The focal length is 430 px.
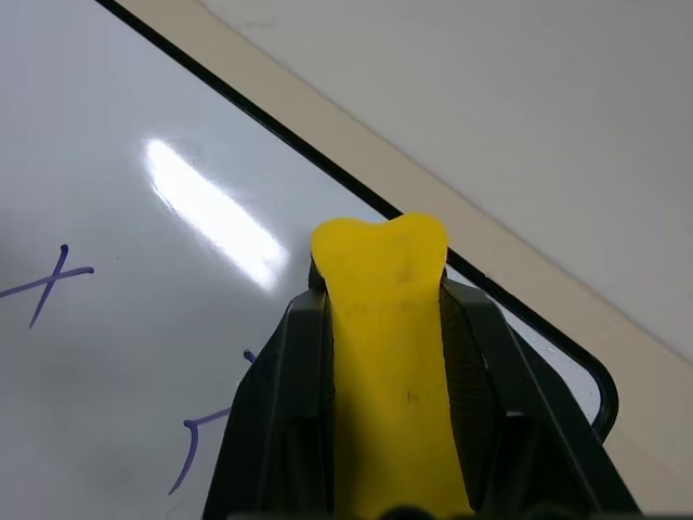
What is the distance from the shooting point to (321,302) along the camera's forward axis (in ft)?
0.286

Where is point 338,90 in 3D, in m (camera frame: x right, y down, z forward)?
(-0.001, -0.056, 0.140)

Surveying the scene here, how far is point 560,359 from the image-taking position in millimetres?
114

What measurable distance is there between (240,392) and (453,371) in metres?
0.042

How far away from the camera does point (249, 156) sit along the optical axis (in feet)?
0.426

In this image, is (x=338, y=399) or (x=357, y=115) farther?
(x=357, y=115)

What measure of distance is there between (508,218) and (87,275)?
0.125 metres

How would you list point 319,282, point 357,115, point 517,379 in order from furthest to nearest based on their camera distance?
point 357,115, point 319,282, point 517,379

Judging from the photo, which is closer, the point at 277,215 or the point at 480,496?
the point at 480,496

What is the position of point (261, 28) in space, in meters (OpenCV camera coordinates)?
(-0.027, -0.080, 0.146)

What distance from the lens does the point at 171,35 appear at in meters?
0.143

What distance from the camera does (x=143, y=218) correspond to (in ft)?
0.407

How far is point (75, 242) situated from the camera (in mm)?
123

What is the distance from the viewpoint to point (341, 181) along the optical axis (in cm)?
13.0

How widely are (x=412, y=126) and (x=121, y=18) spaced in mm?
105

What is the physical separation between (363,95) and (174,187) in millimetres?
67

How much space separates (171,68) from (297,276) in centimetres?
8.2

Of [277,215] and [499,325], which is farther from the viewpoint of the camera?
[277,215]

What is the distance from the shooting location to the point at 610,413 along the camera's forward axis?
0.357 feet

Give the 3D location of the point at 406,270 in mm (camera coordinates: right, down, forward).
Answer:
(15, 2, 98)

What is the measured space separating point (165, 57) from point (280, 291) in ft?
0.293

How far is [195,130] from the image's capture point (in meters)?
0.132

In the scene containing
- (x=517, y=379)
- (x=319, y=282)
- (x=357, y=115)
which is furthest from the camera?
(x=357, y=115)
